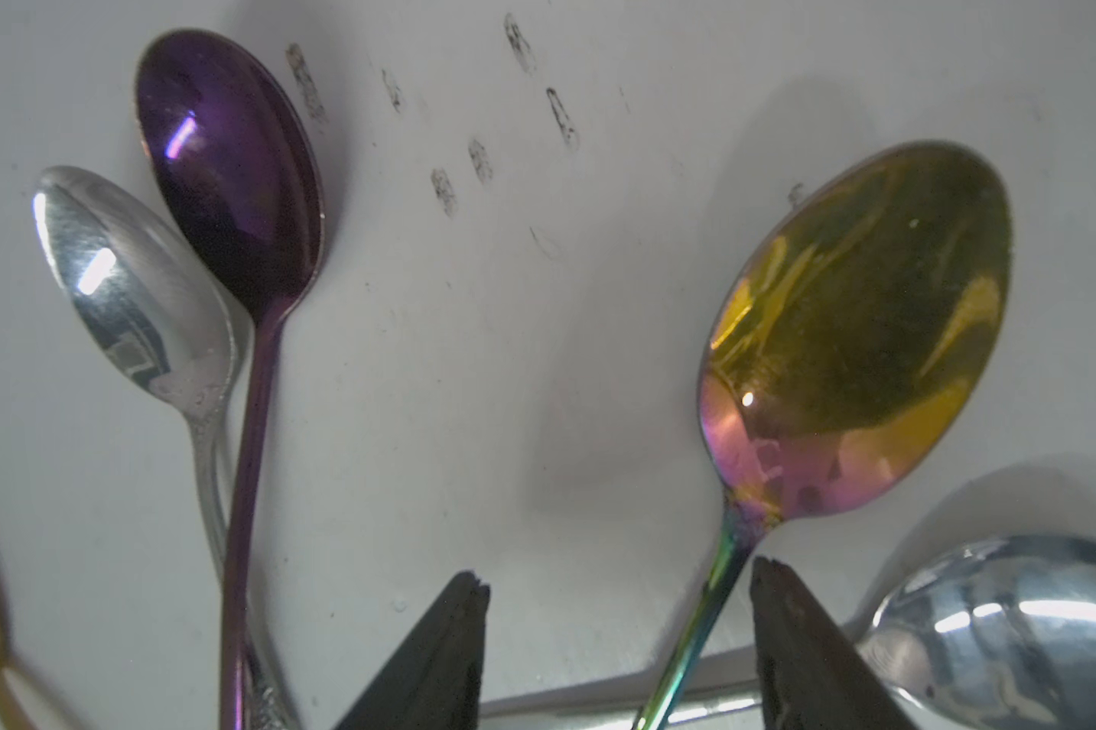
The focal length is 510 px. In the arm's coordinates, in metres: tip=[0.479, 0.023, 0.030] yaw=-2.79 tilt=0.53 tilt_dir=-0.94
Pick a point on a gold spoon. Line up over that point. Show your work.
Gold spoon: pixel (853, 339)
Going straight down, the gripper lands at: (613, 545)
Gap right in the image ~ 0.042 m
Gap up in the image ~ 0.043 m
Image right, in the arm's axes = (cos(yaw), sin(yaw)) = (cos(-2.79), sin(-2.79)) = (-0.939, -0.344)
Image up, in the arm's axes = (-sin(yaw), cos(yaw)) = (0.344, -0.939)
Move = gap right * image right + gap up * image up = 0.042 * (-0.939, -0.344) + 0.043 * (0.344, -0.939) = (-0.025, -0.055) m
Goal = tip + move = (0.479, 0.023) + (-0.025, -0.055) = (0.454, -0.032) m
Distance to move = sqrt((-0.025)**2 + (-0.055)**2) = 0.060 m
Lined up before the move (within 0.02 m)? 0.060 >= 0.02, so no
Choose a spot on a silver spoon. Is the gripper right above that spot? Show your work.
Silver spoon: pixel (129, 271)
Going straight down, the gripper lands at: (613, 545)
Gap right in the image ~ -0.095 m
Gap up in the image ~ 0.054 m
Image right, in the arm's axes = (cos(yaw), sin(yaw)) = (cos(-2.79), sin(-2.79)) = (-0.939, -0.344)
Image up, in the arm's axes = (-sin(yaw), cos(yaw)) = (0.344, -0.939)
Move = gap right * image right + gap up * image up = -0.095 * (-0.939, -0.344) + 0.054 * (0.344, -0.939) = (0.108, -0.018) m
Goal = tip + move = (0.479, 0.023) + (0.108, -0.018) = (0.587, 0.005) m
Distance to move = sqrt(0.108**2 + (-0.018)**2) = 0.109 m
Lined up (within 0.02 m)? 0.109 >= 0.02, so no
